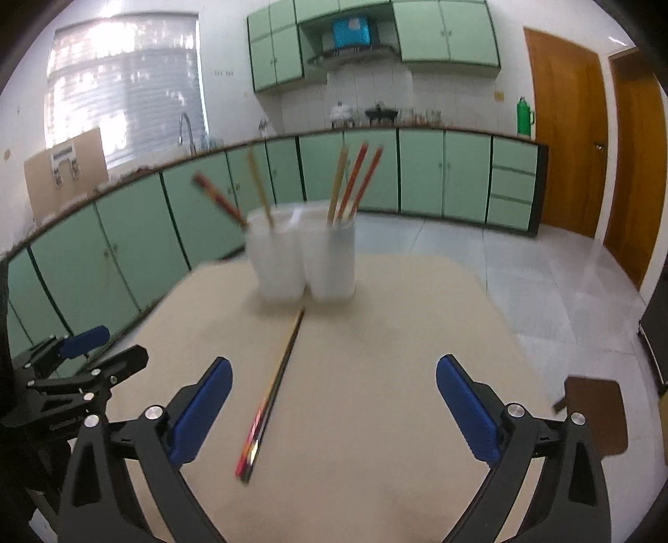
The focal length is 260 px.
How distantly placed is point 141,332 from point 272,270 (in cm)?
26.4

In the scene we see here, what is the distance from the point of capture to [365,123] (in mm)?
2231

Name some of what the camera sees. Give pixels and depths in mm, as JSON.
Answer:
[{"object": "bench", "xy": [376, 418], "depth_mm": 210}, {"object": "beige table", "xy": [376, 334], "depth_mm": 302}]

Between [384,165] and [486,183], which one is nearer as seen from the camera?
[486,183]

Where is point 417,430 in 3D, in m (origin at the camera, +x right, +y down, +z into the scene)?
(0.074, 0.130, 0.193)

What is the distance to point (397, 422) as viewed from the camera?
203mm

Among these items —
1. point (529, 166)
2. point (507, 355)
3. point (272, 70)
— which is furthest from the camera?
point (272, 70)

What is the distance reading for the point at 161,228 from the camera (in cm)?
120.1

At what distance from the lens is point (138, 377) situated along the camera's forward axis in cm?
25.9

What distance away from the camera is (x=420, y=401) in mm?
217

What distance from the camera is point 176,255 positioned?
4.368 feet

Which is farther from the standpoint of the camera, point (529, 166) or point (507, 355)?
point (529, 166)

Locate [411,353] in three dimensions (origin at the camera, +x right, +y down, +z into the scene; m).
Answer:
(0.086, 0.078, 0.270)

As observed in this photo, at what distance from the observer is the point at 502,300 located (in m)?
1.064

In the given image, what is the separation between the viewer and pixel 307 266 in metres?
0.343

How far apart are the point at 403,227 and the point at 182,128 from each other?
1.983m

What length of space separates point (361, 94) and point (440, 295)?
8.453 feet

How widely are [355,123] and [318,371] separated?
2643mm
